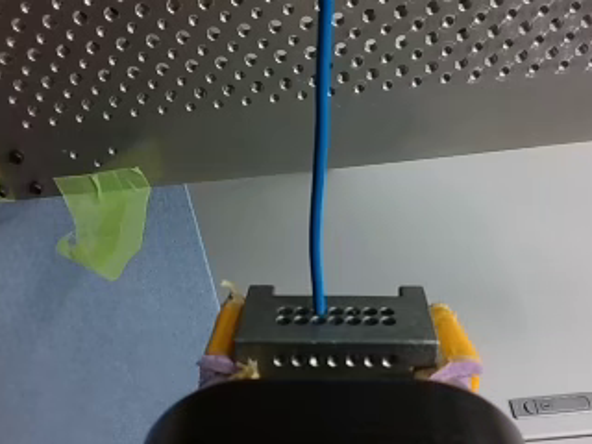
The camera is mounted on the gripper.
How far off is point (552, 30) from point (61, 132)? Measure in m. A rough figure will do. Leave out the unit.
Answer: 0.35
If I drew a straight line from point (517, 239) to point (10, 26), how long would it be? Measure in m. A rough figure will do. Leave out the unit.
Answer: 0.55
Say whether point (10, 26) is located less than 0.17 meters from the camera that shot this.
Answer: No
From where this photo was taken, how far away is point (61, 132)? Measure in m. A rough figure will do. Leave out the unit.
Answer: 0.42
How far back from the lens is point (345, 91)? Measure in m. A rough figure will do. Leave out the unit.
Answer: 0.39
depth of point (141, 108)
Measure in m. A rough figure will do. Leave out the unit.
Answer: 0.41
